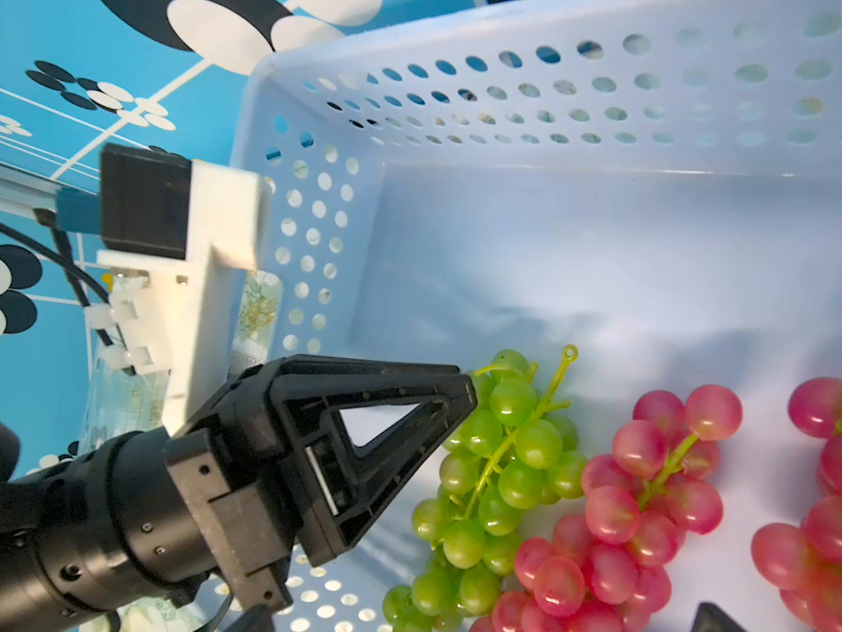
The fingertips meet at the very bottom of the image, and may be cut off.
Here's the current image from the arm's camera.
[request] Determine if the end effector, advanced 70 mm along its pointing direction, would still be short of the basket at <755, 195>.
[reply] yes
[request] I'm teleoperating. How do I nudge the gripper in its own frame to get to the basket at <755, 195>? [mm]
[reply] 104 mm right; 73 mm up; 111 mm forward
